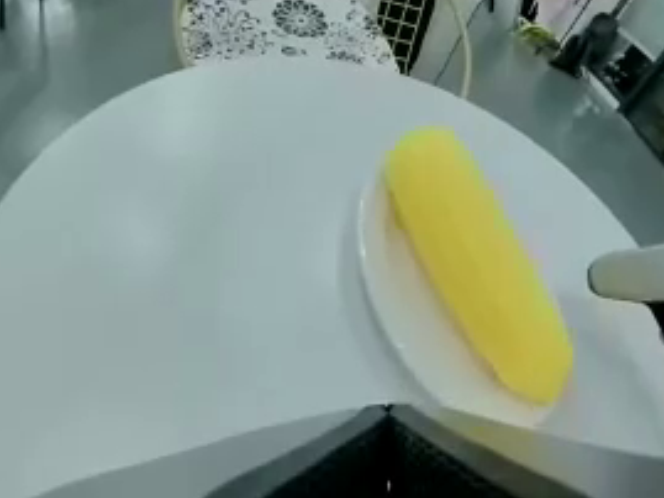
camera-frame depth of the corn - 18 cm
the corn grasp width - 5 cm
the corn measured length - 16 cm
